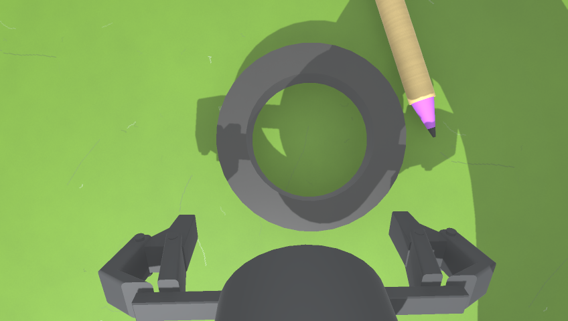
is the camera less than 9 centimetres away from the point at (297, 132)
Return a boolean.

False

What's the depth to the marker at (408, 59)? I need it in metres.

0.20

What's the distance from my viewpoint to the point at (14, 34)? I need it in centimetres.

23

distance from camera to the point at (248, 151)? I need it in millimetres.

200

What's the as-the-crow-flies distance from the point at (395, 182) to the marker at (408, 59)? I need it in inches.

3

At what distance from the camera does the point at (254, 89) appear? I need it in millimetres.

198

